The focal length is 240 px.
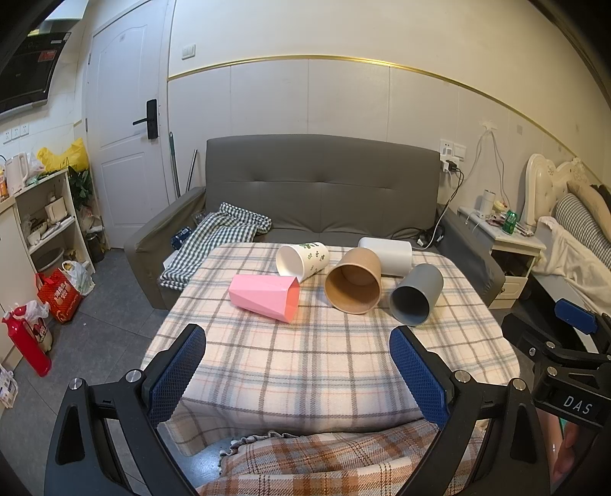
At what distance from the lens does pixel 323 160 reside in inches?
38.66

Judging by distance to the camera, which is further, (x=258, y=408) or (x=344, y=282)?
(x=344, y=282)

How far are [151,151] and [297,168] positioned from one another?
94.5 centimetres

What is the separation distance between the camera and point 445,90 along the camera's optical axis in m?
0.77

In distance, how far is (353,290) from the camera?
39.5cm

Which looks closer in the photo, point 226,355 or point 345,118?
point 226,355

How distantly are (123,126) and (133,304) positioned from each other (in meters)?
1.15

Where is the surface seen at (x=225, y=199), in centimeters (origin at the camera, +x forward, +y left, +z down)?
(109.9, 35.3, -30.5)

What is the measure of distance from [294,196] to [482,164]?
1.09 metres

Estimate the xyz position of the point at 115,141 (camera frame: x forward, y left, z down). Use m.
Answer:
(1.089, 1.246, -0.821)

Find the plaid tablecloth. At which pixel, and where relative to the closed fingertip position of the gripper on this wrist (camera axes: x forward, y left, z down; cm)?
(325, 355), offset (15.9, -3.7, 8.8)

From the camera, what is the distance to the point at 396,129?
948 mm

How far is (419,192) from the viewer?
969mm

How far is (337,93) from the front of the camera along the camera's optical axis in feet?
2.94

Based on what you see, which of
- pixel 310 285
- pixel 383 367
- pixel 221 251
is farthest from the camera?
pixel 221 251

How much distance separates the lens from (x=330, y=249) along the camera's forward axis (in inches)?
21.18

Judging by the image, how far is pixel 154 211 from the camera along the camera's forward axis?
1.35 m

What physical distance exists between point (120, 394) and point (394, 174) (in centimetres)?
112.9
